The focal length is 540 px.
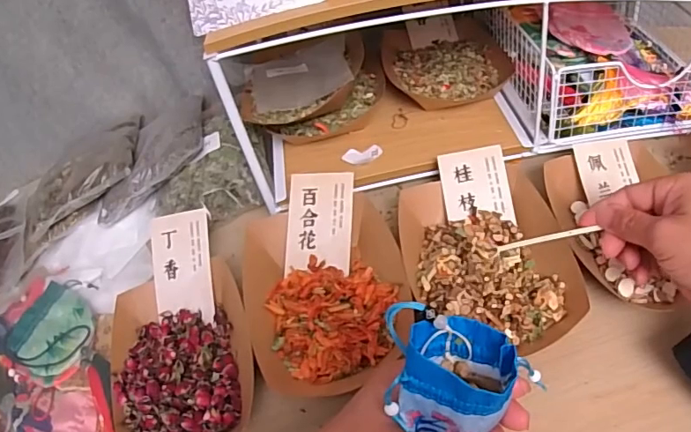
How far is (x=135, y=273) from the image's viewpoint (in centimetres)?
49.6

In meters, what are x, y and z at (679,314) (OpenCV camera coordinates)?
(0.249, 0.066, 0.345)

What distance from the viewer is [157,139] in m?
0.528

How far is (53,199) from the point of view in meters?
0.517

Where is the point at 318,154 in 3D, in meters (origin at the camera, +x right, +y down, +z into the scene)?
(-0.026, -0.057, 0.507)

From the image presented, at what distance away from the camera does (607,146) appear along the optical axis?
17.37 inches

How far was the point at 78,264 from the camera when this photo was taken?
507 millimetres

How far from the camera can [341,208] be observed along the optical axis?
452mm

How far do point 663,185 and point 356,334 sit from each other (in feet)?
0.772

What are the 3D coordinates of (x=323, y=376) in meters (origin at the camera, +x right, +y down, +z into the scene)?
(-0.017, 0.111, 0.369)

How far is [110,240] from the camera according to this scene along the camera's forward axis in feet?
1.673

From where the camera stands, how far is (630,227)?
32.0cm

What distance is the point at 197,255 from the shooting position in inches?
17.40
